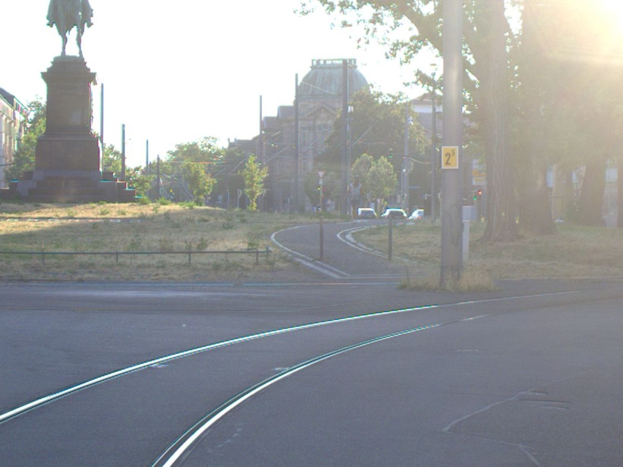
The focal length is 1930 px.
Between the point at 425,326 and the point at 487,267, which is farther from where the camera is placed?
the point at 487,267

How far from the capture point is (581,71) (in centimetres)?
5485

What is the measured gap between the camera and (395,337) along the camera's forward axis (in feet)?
74.1

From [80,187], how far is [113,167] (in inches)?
89.1

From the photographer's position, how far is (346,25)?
56257 mm

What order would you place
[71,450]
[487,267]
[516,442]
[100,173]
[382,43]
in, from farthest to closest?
[100,173] > [382,43] > [487,267] > [516,442] > [71,450]

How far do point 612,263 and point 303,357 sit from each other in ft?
85.7

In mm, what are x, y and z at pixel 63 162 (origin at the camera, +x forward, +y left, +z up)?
(77850, 10017, 2875)

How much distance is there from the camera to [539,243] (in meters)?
46.9

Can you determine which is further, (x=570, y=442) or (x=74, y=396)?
(x=74, y=396)

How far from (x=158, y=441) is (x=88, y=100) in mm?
66703

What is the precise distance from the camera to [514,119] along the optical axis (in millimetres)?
47258

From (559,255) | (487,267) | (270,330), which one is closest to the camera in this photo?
(270,330)

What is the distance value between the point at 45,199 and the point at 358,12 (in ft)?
79.0

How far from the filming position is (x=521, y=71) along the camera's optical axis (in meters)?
47.1

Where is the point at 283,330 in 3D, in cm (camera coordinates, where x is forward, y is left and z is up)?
(2378, 35, -119)

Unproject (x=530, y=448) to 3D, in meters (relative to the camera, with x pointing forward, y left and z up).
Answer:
(12.48, -1.41, -1.38)

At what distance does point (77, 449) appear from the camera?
39.6ft

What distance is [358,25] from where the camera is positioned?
5894 centimetres

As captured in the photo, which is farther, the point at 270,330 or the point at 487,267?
the point at 487,267

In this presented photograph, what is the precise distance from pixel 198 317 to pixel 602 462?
1390 centimetres

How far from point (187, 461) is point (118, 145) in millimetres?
67003

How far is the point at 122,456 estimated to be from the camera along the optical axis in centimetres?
1190
